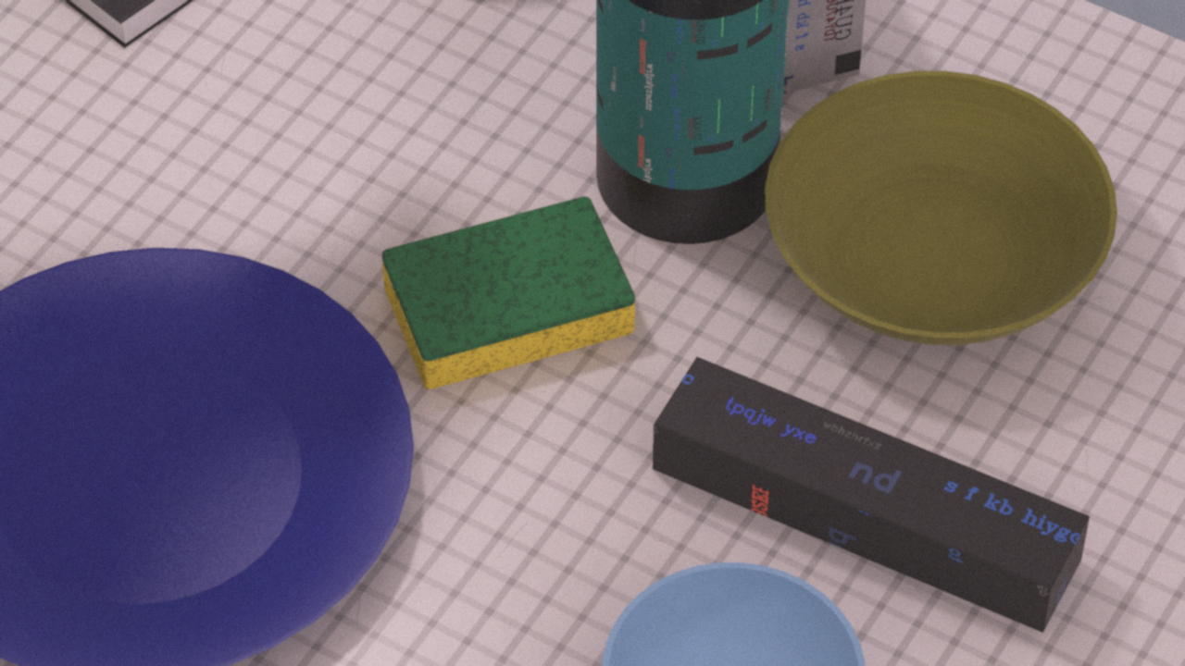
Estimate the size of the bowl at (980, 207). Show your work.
Actual size ~ 16.3 cm
Opposite edges: (766, 207), (1116, 207)
Size in the image = 1116 - 766 = 350 px
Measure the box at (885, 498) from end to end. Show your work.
Actual size ~ 19.5 cm
Opposite edges: (665, 406), (1072, 577)
Size in the image = sqrt((1072 - 665)**2 + (577 - 406)**2) = 441 px
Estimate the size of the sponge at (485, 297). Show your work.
Actual size ~ 10.6 cm
Opposite edges: (398, 322), (618, 260)
Size in the image = sqrt((618 - 398)**2 + (322 - 260)**2) = 229 px
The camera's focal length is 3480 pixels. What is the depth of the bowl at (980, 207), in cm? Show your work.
Depth = focal length * actual size / size in the image = 3480 * 16.3 / 350 = 162.1 cm
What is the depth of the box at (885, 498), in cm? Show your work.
Depth = focal length * actual size / size in the image = 3480 * 19.5 / 441 = 153.9 cm
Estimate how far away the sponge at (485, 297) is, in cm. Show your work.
Depth = focal length * actual size / size in the image = 3480 * 10.6 / 229 = 161.1 cm
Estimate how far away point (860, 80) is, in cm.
172.4
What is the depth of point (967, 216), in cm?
166.3
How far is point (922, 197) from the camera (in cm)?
167.1
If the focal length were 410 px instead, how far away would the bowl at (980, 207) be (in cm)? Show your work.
Depth = focal length * actual size / size in the image = 410 * 16.3 / 350 = 19.1 cm
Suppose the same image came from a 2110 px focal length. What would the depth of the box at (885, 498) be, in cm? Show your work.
Depth = focal length * actual size / size in the image = 2110 * 19.5 / 441 = 93.3 cm
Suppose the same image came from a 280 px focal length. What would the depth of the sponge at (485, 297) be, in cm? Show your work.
Depth = focal length * actual size / size in the image = 280 * 10.6 / 229 = 13.0 cm
